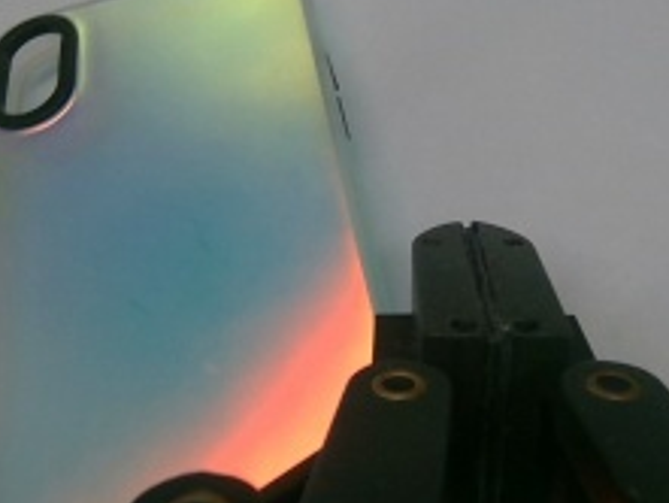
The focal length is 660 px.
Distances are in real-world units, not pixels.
The segment joining pixel column 128, row 86 and pixel column 95, row 228 has a length of 0.045 m.
Straight-line distance, the iridescent phone case seen at column 140, row 289 to pixel column 174, row 131: 0.032 m.
The camera sees the iridescent phone case seen at column 140, row 289 at a depth of 0.107 m.
The Euclidean distance from pixel column 298, row 422 to pixel column 59, row 201 measures 0.062 m.
Judging by eye, pixel column 95, row 228 is 0.114 m from the camera.
For pixel column 292, row 277 versus pixel column 174, row 131, the deeper object is pixel column 174, row 131.
